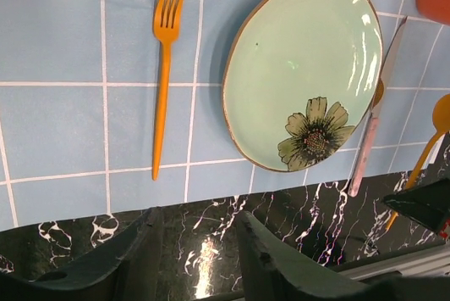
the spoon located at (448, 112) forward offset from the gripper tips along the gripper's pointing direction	22.3 cm
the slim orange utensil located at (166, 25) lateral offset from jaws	left: 3.1 cm
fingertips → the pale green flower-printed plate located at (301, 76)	25.5 cm
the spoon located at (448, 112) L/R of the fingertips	right
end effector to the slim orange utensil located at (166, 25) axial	18.9 cm
